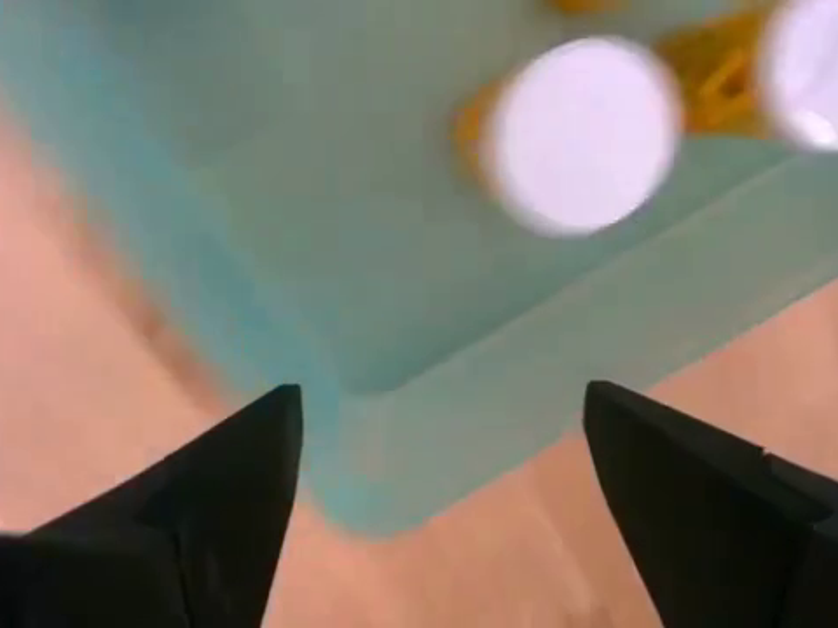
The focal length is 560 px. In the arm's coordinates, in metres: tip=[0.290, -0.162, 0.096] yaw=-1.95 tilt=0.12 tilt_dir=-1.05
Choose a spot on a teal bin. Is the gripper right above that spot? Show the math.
Teal bin: at (241, 119)
Going straight down, the gripper lands at: (399, 286)
Offset right in the picture ≈ -0.054 m
Offset up in the picture ≈ 0.059 m
Picture right, in the arm's axes = (cos(yaw), sin(yaw)) = (cos(-1.95), sin(-1.95)) = (-0.370, -0.929)
Picture up, in the arm's axes = (-sin(yaw), cos(yaw)) = (0.929, -0.370)
Move = offset right × picture right + offset up × picture up = -0.054 × (-0.370, -0.929) + 0.059 × (0.929, -0.370) = (0.075, 0.028) m
Goal = tip + move = (0.290, -0.162) + (0.075, 0.028) = (0.365, -0.134) m
Length of the move = √(0.075² + 0.028²) = 0.080 m
Lined up (within 0.02 m)? 0.080 ≥ 0.02, so no
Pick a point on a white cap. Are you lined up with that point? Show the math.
White cap: at (582, 136)
Going straight down, the gripper lands at: (399, 286)
Offset right in the picture ≈ 0.037 m
Offset up in the picture ≈ 0.051 m
Picture right, in the arm's axes = (cos(yaw), sin(yaw)) = (cos(-1.95), sin(-1.95)) = (-0.370, -0.929)
Picture up, in the arm's axes = (-sin(yaw), cos(yaw)) = (0.929, -0.370)
Move = offset right × picture right + offset up × picture up = 0.037 × (-0.370, -0.929) + 0.051 × (0.929, -0.370) = (0.034, -0.053) m
Goal = tip + move = (0.290, -0.162) + (0.034, -0.053) = (0.324, -0.215) m
Length of the move = √(0.034² + (-0.053)²) = 0.063 m
Lined up (within 0.02 m)? 0.063 ≥ 0.02, so no
